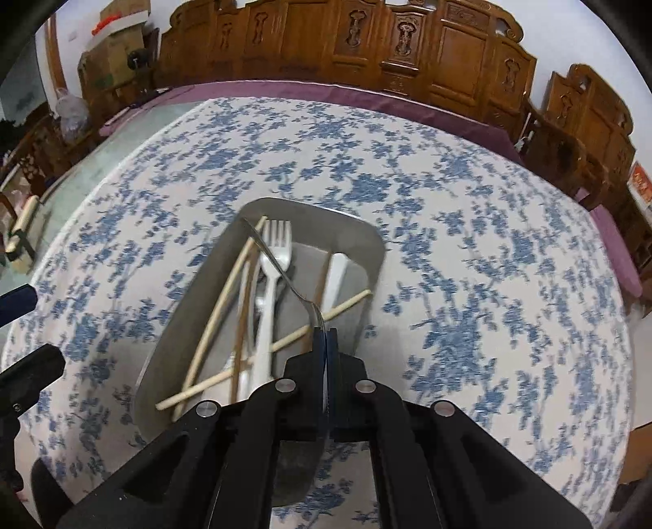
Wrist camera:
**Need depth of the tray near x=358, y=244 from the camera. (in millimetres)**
About 210 mm.

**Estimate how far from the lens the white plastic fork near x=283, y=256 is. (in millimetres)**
About 207 mm.

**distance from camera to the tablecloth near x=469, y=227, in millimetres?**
About 272 mm.

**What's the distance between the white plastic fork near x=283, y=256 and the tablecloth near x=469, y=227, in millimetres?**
About 228 mm.

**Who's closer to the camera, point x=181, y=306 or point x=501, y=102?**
Point x=181, y=306.

